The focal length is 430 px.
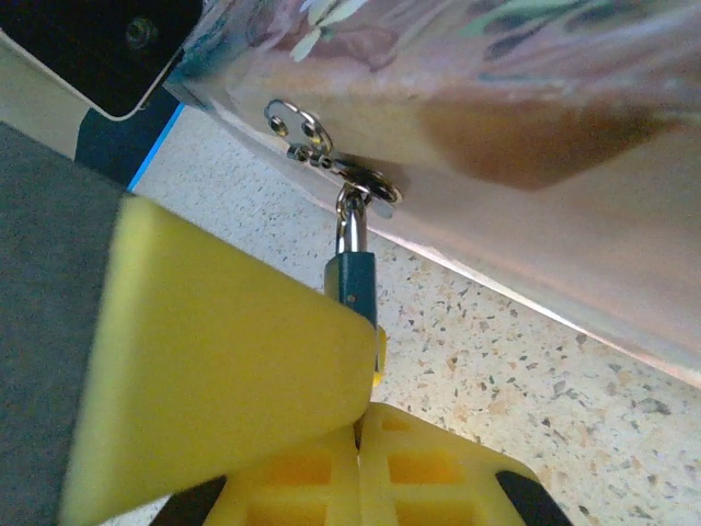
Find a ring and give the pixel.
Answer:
[371,190]

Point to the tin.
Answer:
(493,132)

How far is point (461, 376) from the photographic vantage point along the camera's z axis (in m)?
0.132

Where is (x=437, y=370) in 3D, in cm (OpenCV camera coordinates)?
(2.8, 3.3, 13.8)

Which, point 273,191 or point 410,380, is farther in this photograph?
point 273,191

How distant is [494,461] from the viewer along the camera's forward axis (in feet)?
0.215

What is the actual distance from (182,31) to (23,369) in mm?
107

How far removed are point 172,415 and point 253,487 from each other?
2.4 cm

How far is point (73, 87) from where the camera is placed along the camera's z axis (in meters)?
0.098

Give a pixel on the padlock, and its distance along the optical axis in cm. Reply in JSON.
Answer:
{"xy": [353, 287], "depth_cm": 8.7}

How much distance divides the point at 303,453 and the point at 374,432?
13mm

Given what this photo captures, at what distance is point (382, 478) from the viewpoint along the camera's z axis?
6.2 cm

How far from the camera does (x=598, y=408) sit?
0.343 feet

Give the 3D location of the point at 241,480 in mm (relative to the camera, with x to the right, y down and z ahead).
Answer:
(-16, 31, 62)

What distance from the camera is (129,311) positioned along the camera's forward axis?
1.56 inches

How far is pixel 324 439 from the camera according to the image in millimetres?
72

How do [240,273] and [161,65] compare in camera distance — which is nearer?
[240,273]

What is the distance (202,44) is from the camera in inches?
4.70

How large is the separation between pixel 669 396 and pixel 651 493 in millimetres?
22

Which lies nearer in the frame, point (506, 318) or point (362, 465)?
point (362, 465)
